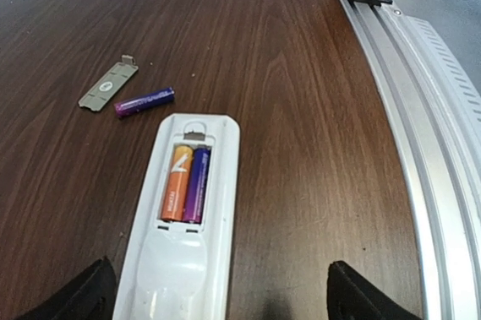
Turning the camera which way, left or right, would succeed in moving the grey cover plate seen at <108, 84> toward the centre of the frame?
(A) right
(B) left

B

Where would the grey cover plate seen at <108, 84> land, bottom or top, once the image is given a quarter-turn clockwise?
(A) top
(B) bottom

A

